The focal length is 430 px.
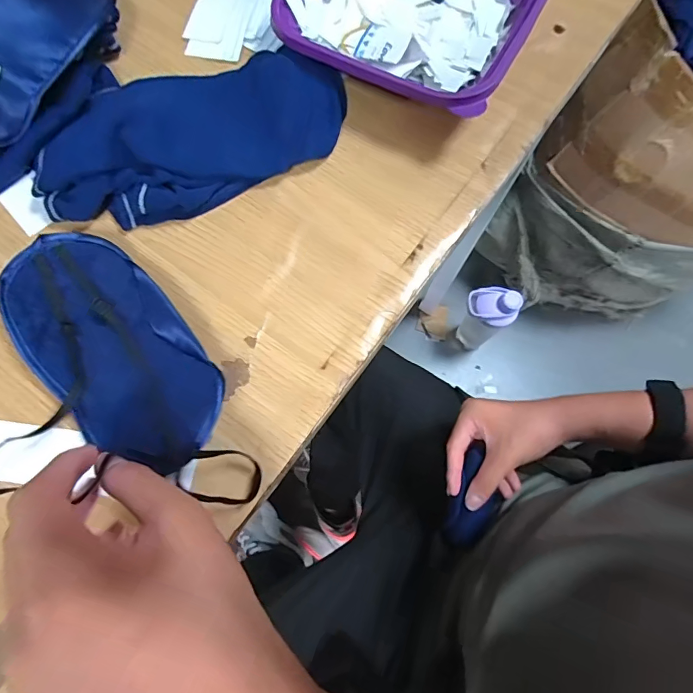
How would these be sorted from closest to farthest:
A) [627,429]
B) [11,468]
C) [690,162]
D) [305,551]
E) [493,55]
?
[11,468] → [493,55] → [627,429] → [690,162] → [305,551]

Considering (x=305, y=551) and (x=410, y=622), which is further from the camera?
(x=305, y=551)

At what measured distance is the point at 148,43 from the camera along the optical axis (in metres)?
0.36

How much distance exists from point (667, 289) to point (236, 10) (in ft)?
3.19

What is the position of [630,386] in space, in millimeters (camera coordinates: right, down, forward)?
(746, 105, 1126)

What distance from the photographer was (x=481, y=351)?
1.07 m

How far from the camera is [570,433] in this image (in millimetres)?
384

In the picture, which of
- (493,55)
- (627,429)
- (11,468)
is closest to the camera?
(11,468)

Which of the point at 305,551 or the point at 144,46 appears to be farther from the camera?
the point at 305,551

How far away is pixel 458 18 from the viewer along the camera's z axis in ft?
1.11

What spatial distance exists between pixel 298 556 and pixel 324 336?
2.222ft

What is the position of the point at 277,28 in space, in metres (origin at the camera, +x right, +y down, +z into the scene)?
(-0.051, -0.237, 0.319)

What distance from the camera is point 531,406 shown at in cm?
41.0

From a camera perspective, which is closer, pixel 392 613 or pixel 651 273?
pixel 392 613

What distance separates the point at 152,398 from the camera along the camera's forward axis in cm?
25.8

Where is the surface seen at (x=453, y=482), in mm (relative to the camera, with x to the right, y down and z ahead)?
(105, 134, 423)

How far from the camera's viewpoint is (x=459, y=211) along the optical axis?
0.32 meters

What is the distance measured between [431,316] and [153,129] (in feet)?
2.83

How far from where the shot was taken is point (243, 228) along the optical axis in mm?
312

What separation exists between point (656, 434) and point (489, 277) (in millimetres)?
781

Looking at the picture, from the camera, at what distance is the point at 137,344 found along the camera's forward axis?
276mm

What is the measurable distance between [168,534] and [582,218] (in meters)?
0.89

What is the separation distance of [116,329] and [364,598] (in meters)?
0.31
